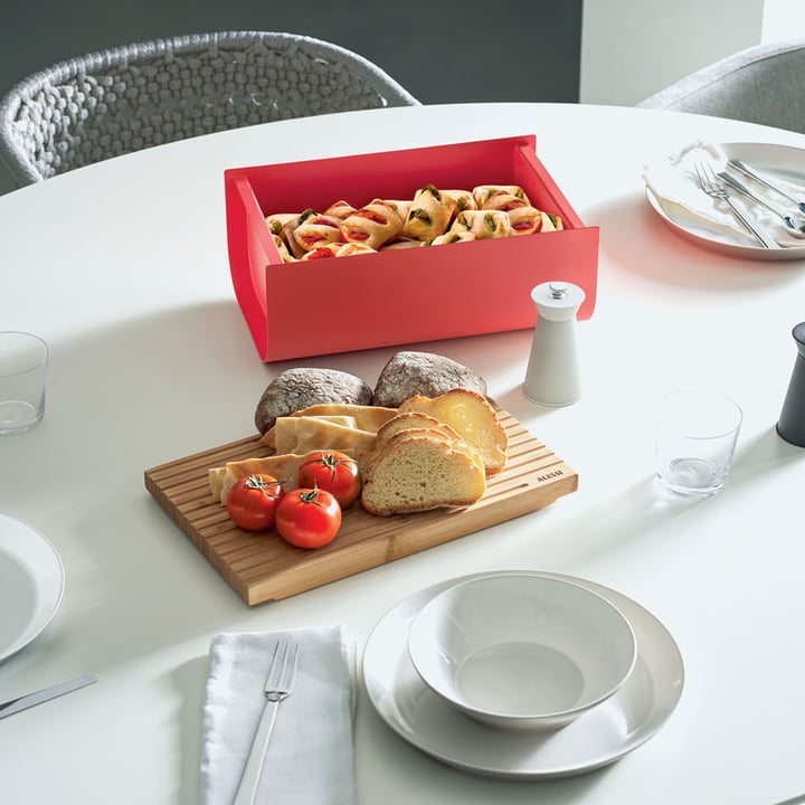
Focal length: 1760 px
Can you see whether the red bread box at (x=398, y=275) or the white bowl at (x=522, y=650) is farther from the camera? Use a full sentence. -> Depth comparison of the red bread box at (x=398, y=275) and the white bowl at (x=522, y=650): the farther is the red bread box.
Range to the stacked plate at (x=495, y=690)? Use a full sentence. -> The stacked plate at (x=495, y=690) lies at roughly 144.9 cm from the camera.
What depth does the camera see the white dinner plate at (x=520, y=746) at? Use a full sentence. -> From the viewpoint of this photo, the white dinner plate at (x=520, y=746) is 140.1 cm away.
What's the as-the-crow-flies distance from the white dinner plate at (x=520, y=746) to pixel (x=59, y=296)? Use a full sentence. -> The distance separating the white dinner plate at (x=520, y=746) and pixel (x=59, y=296) is roughly 93.0 cm.
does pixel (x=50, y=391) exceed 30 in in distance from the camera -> Yep
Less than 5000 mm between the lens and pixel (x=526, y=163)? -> Yep
